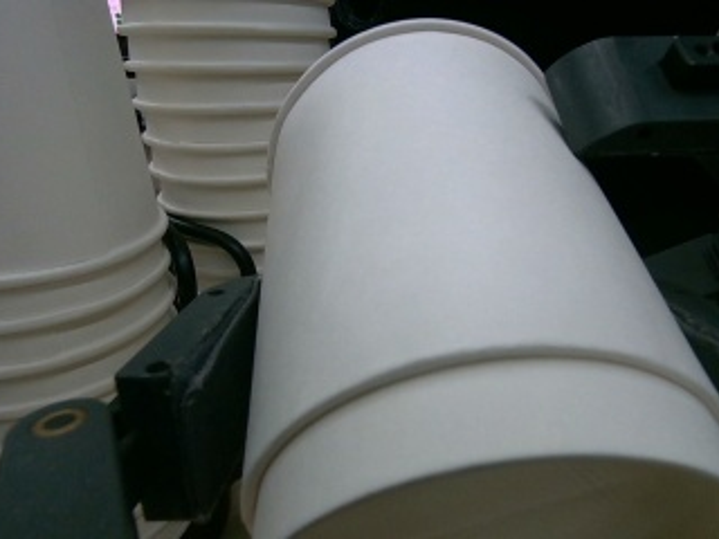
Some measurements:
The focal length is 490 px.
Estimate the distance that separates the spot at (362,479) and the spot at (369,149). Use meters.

about 0.05 m

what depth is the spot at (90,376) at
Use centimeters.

about 16 cm

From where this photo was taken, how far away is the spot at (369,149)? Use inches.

about 3 in

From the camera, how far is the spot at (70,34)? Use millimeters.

about 135 mm

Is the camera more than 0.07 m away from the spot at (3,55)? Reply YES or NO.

YES

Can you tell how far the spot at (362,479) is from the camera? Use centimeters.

about 5 cm

